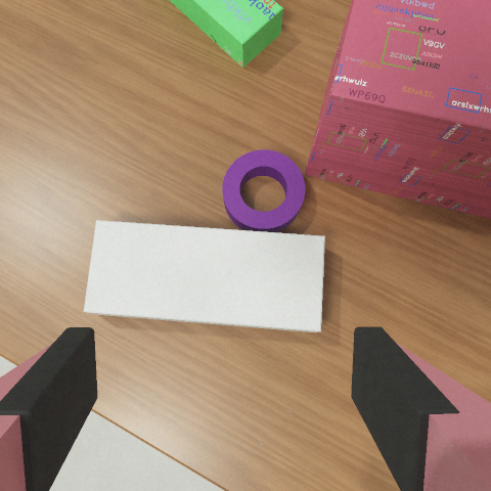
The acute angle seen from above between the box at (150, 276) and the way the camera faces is 84°.
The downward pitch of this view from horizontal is 78°.
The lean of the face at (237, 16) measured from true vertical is 90°.
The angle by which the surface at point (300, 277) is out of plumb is 90°.
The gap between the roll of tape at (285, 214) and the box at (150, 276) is 0.4 centimetres.
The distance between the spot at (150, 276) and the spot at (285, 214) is 9.7 centimetres.
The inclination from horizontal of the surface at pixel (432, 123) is 90°.
